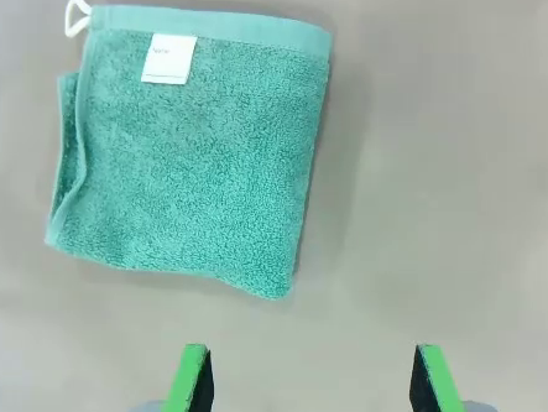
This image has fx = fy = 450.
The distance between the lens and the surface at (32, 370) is 0.340 m.
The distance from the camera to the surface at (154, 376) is 0.330 m.
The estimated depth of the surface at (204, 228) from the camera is 0.282 m.
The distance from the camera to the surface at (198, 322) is 0.320 m.
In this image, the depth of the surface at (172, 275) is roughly 0.316 m.
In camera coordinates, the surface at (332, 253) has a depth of 0.305 m.
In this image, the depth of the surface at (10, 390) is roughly 0.346 m.
